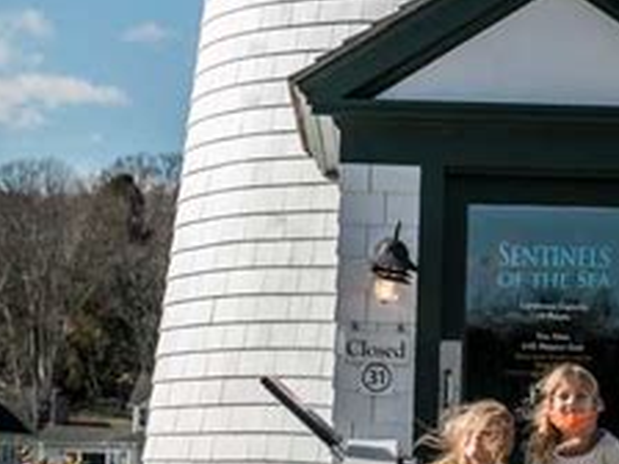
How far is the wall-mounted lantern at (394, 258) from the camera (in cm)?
1090.6
